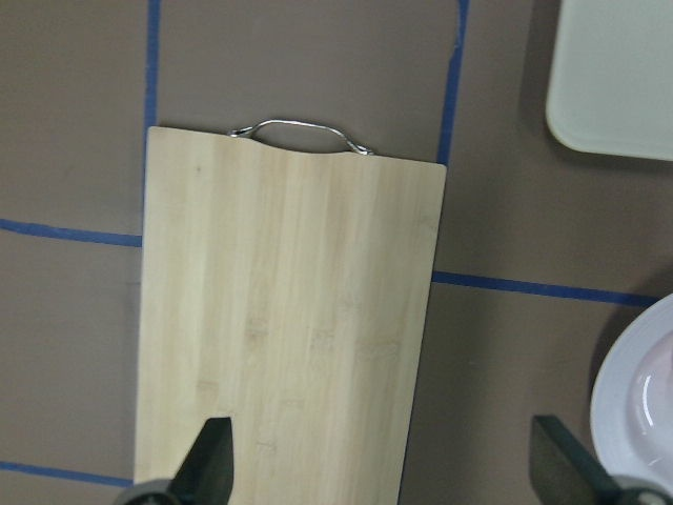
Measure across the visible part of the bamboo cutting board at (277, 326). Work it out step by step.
Real size ~ 24.3 cm
Edges: (142, 308), (419, 345)
Size in pixels = sqrt((419 - 142)**2 + (345 - 308)**2) = 279 px
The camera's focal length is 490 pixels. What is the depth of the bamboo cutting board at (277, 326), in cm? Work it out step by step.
Distance from the camera = focal length * real size / size in pixels = 490 * 24.3 / 279 = 42.7 cm
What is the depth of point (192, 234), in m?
0.41
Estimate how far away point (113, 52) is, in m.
0.40
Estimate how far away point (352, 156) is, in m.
0.40
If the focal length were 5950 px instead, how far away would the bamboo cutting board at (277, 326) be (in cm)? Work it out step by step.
Distance from the camera = focal length * real size / size in pixels = 5950 * 24.3 / 279 = 518.2 cm
